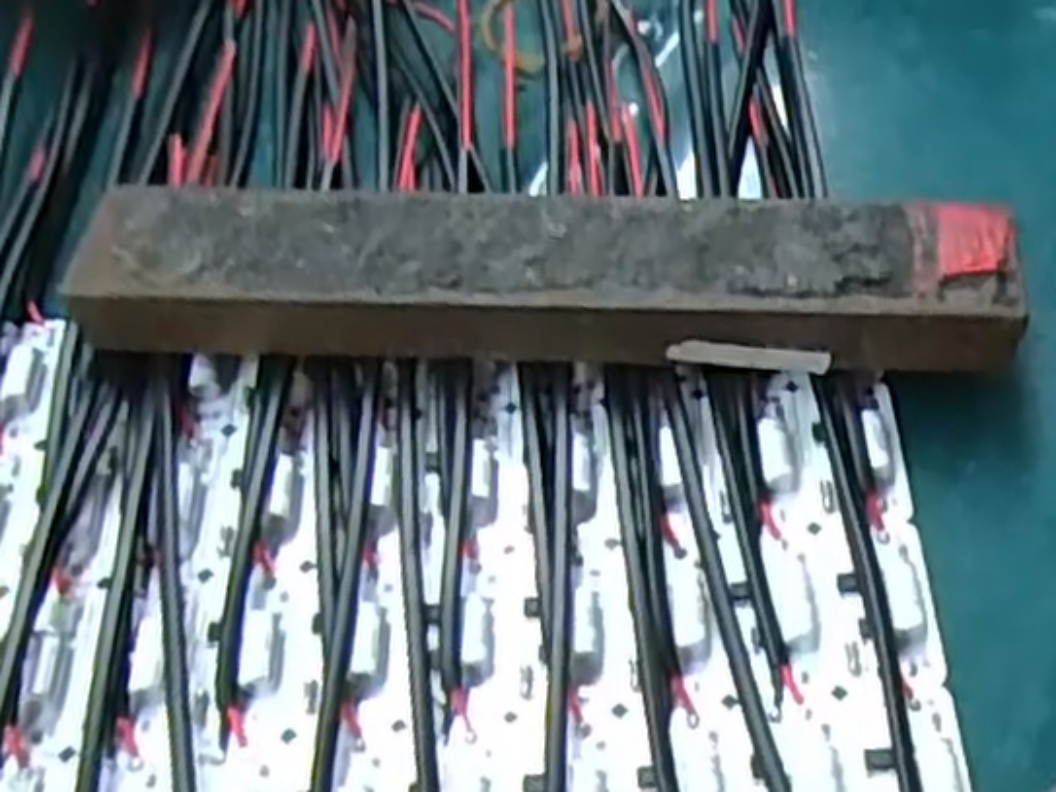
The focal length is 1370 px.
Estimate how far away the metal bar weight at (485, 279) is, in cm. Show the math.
Endpoints: (68, 267), (1020, 292)
Physical size ≈ 19.8 cm
Size in the image = sqrt((1020 - 68)^2 + (292 - 267)^2) = 952 px
Distance = focal length * physical size / size in the image = 1370 * 19.8 / 952 = 28.5 cm
